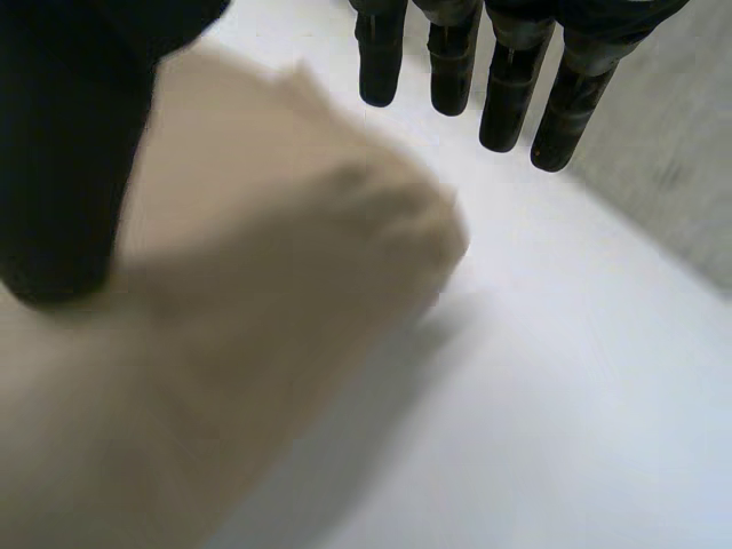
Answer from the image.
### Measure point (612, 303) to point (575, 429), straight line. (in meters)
0.173 m

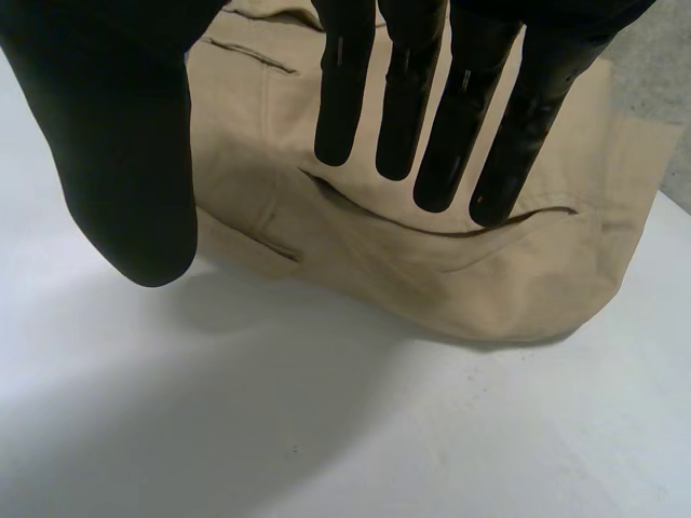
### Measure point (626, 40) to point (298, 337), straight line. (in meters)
0.652 m

